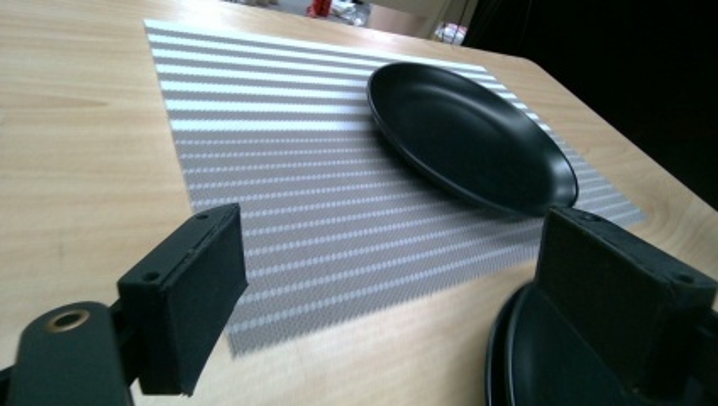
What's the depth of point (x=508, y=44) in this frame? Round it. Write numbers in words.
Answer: One hundred forty-seven centimetres.
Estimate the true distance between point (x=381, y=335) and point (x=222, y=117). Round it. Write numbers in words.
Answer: Eighteen centimetres.
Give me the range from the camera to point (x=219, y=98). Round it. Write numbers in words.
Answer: Twenty-seven centimetres.
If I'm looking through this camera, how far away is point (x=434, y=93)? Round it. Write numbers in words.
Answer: Thirty-nine centimetres.
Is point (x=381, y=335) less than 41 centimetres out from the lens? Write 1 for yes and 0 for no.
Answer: 1
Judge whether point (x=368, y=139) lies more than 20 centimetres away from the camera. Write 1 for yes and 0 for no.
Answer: 1
